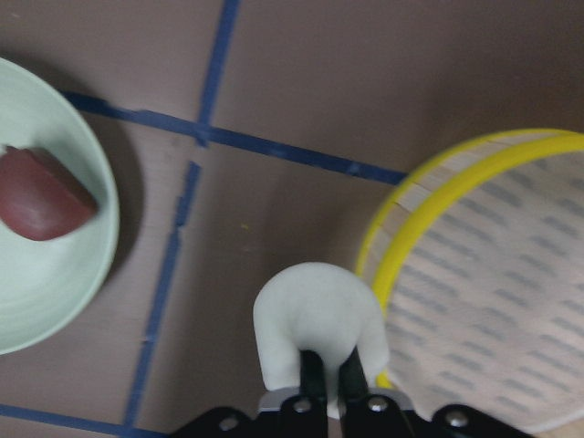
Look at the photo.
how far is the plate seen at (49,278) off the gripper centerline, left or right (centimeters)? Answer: 18.2 cm left.
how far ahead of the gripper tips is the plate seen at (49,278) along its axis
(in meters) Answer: Around 0.130 m.
